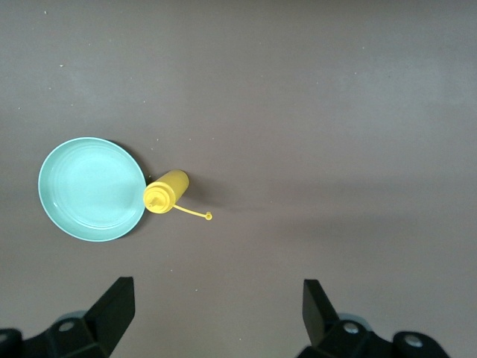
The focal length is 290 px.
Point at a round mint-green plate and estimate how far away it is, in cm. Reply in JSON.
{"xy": [92, 184], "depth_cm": 54.9}
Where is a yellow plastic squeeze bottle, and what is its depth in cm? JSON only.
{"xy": [162, 193], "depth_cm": 41.4}
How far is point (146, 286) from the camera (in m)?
0.598
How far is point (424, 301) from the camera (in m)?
0.625
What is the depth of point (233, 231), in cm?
58.0
